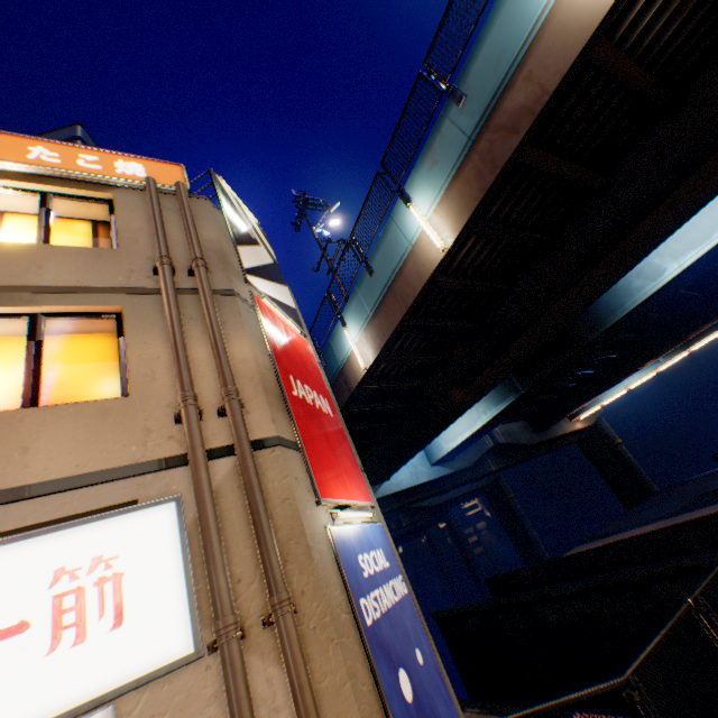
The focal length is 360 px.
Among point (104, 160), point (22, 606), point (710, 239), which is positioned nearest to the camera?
point (22, 606)

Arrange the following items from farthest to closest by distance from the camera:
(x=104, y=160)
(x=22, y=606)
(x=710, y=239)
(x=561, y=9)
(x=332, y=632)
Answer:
(x=710, y=239)
(x=104, y=160)
(x=561, y=9)
(x=332, y=632)
(x=22, y=606)

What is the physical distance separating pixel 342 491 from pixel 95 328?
188 inches

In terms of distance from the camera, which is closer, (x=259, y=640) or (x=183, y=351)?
(x=259, y=640)

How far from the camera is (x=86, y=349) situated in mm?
5465

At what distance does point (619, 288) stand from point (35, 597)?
55.7 ft

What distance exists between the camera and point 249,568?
404cm

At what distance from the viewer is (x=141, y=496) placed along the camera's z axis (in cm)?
407

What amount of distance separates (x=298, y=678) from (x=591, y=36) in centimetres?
966

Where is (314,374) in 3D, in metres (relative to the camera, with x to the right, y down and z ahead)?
(-1.04, 0.36, 8.42)

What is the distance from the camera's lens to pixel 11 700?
273cm

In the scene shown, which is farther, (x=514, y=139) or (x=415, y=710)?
(x=514, y=139)

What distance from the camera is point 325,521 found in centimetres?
517

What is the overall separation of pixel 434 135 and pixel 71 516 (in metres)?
10.0

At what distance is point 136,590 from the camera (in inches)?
133

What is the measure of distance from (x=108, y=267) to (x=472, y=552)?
6648 cm

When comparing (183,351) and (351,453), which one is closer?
(183,351)

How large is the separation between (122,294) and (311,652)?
18.1 feet

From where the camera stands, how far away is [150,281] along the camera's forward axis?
600 cm

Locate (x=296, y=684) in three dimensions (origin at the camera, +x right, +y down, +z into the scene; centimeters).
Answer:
(-57, 301, 331)

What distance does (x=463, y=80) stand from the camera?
798 centimetres

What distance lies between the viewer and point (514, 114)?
279 inches

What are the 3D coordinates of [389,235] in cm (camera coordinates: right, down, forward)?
(92, -368, 1065)
